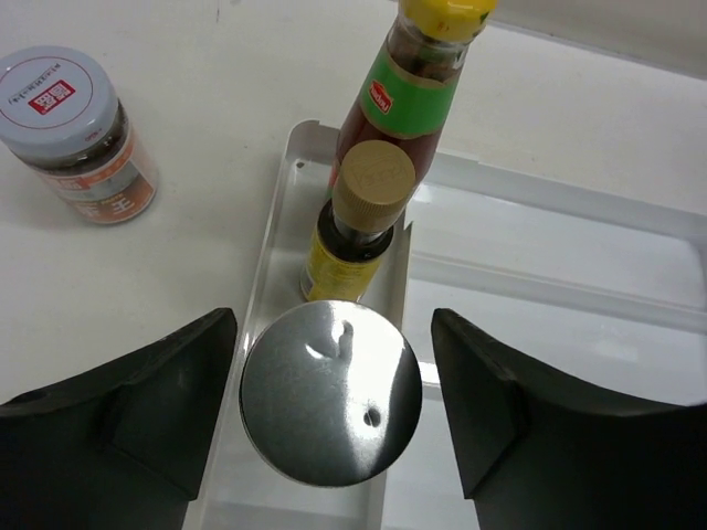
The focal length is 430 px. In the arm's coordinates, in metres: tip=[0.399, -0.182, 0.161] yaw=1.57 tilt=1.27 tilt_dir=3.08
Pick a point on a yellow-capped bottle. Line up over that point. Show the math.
Yellow-capped bottle: pixel (403, 102)
Where the gripper would land: (331, 318)
Gap right in the picture ≈ 0.027 m
Gap up in the picture ≈ 0.090 m
Picture right, in the arm's axes = (cos(yaw), sin(yaw)) = (cos(1.57), sin(1.57)) = (0.001, 1.000)
Picture up, in the arm's axes = (-sin(yaw), cos(yaw)) = (-1.000, 0.001)
Move = gap right × picture right + gap up × picture up = 0.027 × (0.001, 1.000) + 0.090 × (-1.000, 0.001) = (-0.090, 0.027) m
New position = tip + move = (0.399, -0.182) + (-0.090, 0.027) = (0.309, -0.155) m
Distance to move = √((-0.090)² + 0.027²) = 0.094 m
Lined up to begin with (within 0.02 m)? 0.094 ≥ 0.02, so no
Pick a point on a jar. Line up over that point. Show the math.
Jar: pixel (64, 124)
Where the gripper would land: (331, 318)
Gap right in the picture ≈ -0.127 m
Gap up in the picture ≈ 0.105 m
Picture right, in the arm's axes = (cos(yaw), sin(yaw)) = (cos(1.57), sin(1.57)) = (0.001, 1.000)
Picture up, in the arm's axes = (-sin(yaw), cos(yaw)) = (-1.000, 0.001)
Move = gap right × picture right + gap up × picture up = -0.127 × (0.001, 1.000) + 0.105 × (-1.000, 0.001) = (-0.105, -0.127) m
New position = tip + move = (0.399, -0.182) + (-0.105, -0.127) = (0.294, -0.309) m
Distance to move = √((-0.105)² + (-0.127)²) = 0.165 m
Lined up to begin with (within 0.02 m)? 0.165 ≥ 0.02, so no
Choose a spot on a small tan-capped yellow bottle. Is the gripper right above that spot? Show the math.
Small tan-capped yellow bottle: pixel (373, 187)
Where the gripper would land: (331, 318)
Gap right in the picture ≈ 0.013 m
Gap up in the picture ≈ 0.046 m
Picture right, in the arm's axes = (cos(yaw), sin(yaw)) = (cos(1.57), sin(1.57)) = (0.001, 1.000)
Picture up, in the arm's axes = (-sin(yaw), cos(yaw)) = (-1.000, 0.001)
Move = gap right × picture right + gap up × picture up = 0.013 × (0.001, 1.000) + 0.046 × (-1.000, 0.001) = (-0.046, 0.013) m
New position = tip + move = (0.399, -0.182) + (-0.046, 0.013) = (0.353, -0.169) m
Distance to move = √((-0.046)² + 0.013²) = 0.048 m
Lined up (within 0.02 m)? 0.048 ≥ 0.02, so no
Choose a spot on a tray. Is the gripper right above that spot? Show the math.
Tray: pixel (586, 278)
Where the gripper would land: (331, 318)
Gap right in the picture ≈ 0.220 m
Gap up in the picture ≈ 0.078 m
Picture right, in the arm's axes = (cos(yaw), sin(yaw)) = (cos(1.57), sin(1.57)) = (0.001, 1.000)
Picture up, in the arm's axes = (-sin(yaw), cos(yaw)) = (-1.000, 0.001)
Move = gap right × picture right + gap up × picture up = 0.220 × (0.001, 1.000) + 0.078 × (-1.000, 0.001) = (-0.078, 0.220) m
New position = tip + move = (0.399, -0.182) + (-0.078, 0.220) = (0.321, 0.038) m
Distance to move = √((-0.078)² + 0.220²) = 0.233 m
Lined up (within 0.02 m)? 0.233 ≥ 0.02, so no
